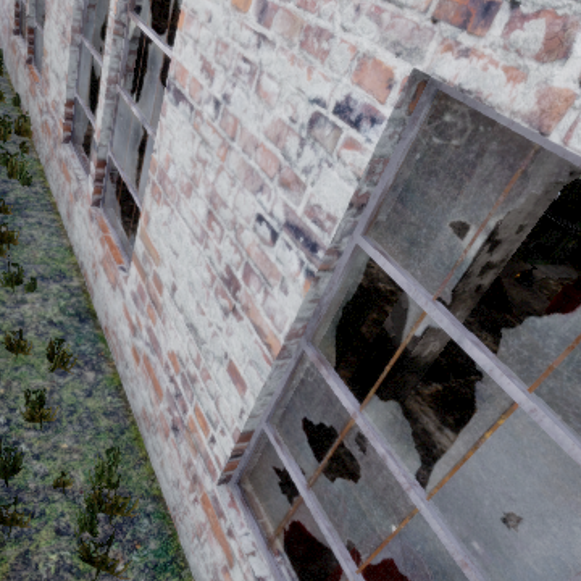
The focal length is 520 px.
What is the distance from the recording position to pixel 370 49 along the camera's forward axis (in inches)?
100

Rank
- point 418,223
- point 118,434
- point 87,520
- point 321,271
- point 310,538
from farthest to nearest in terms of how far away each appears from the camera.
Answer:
point 418,223 → point 118,434 → point 310,538 → point 87,520 → point 321,271

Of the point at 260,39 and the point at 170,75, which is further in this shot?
the point at 170,75

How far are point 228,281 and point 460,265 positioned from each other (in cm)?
306

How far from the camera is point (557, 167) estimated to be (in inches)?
208

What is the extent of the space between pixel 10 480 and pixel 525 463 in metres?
6.35

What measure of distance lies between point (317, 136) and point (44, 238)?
617cm

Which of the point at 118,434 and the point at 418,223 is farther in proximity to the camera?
the point at 418,223

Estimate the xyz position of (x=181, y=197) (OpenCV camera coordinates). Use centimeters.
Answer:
(-93, -77, 429)

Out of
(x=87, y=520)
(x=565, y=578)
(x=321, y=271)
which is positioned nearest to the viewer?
(x=321, y=271)

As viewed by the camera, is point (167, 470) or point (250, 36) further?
point (167, 470)

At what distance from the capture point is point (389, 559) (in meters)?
4.05

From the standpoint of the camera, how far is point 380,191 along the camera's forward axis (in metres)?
2.68

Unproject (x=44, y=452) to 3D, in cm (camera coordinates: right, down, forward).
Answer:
(-248, 163, 477)

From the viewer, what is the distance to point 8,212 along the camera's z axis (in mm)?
7728

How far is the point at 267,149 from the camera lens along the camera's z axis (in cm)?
324

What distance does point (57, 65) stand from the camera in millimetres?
7879

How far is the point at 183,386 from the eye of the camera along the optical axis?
4.41 metres

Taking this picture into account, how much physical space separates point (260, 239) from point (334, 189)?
2.41 ft

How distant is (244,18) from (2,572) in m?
4.54

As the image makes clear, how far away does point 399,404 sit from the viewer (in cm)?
716

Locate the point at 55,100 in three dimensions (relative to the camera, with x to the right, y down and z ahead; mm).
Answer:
(-3838, -3063, 8108)

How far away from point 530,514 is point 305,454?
2.83m
